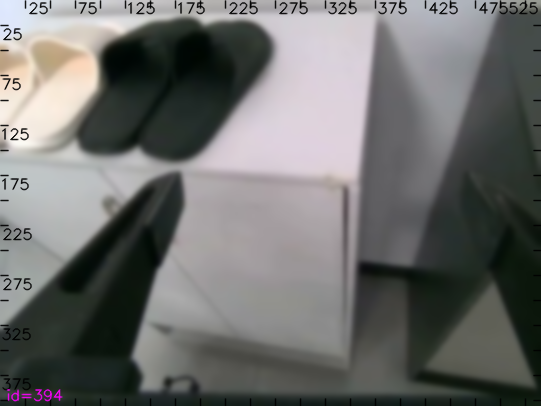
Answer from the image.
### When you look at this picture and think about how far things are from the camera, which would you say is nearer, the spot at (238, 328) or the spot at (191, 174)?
the spot at (191, 174)

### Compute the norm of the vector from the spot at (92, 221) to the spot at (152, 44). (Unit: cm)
roughly 21.8 cm

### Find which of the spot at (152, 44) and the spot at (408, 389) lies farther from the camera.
the spot at (408, 389)

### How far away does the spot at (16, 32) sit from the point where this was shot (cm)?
roughly 55.3 cm

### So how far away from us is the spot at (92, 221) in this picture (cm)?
roughly 45.8 cm

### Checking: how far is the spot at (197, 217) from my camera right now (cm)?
roughly 40.9 cm

